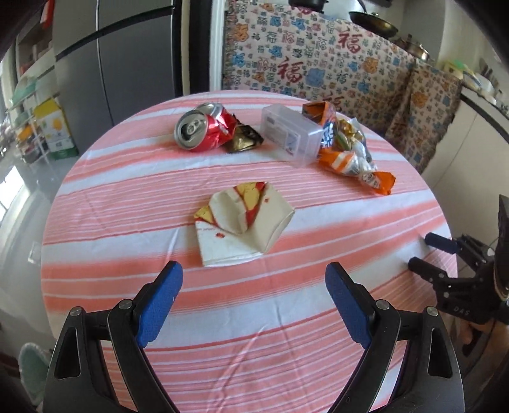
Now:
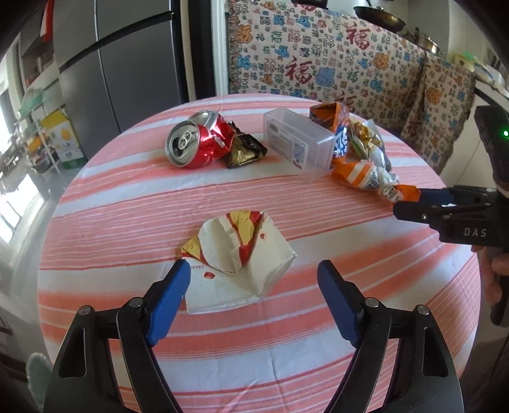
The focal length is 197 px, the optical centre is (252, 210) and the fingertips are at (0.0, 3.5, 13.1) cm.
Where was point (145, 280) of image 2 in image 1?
[159, 244]
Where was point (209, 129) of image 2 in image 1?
[215, 119]
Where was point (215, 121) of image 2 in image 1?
[220, 112]
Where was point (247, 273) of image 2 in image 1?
[252, 234]
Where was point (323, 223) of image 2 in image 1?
[312, 199]
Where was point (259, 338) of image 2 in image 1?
[264, 288]
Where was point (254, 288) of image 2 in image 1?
[258, 246]
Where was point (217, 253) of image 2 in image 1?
[226, 218]
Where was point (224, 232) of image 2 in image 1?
[231, 201]
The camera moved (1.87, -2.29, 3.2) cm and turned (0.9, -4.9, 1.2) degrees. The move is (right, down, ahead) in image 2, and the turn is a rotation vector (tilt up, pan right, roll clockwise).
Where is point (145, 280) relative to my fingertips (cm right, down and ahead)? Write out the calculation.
Same point in image 1: (159, 244)
Lens distortion: too large to triangulate
Estimated depth ≈ 13.6 cm
Right of the camera ≈ -8.8 cm
Down from the camera ≈ 5.8 cm
Offset = (right, down, depth) - fingertips = (-8.8, 5.8, 13.6) - (0.0, 3.5, 13.1) = (-8.8, 2.3, 0.5) cm
Is that point where the fingertips would close? no
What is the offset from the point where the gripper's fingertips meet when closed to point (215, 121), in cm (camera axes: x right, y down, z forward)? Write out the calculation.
Same point in image 1: (220, 112)
Lens distortion: significant, but it mostly cancels in the depth
Without the rotation = (220, 112) rotated by (-0.9, 4.9, -1.2) degrees = (235, 117)
Disparity in x = 235 - 215 = 20 px
Pixels from centre = 235 - 252 = -17 px
Depth = (focal length × move right - pixels from centre × move ahead) / disparity = (197 × 1.87 - (-17) × 3.2) / 20 = (368.39 - (-54.4)) / 20 = 422.79 / 20 = 21.1 cm
Right of the camera ≈ -4.4 cm
Down from the camera ≈ -10.4 cm
Offset = (right, down, depth) - fingertips = (-4.4, -10.4, 21.1) - (0.0, 3.5, 13.1) = (-4.4, -13.9, 8.0) cm
Is that point where the fingertips would close? no
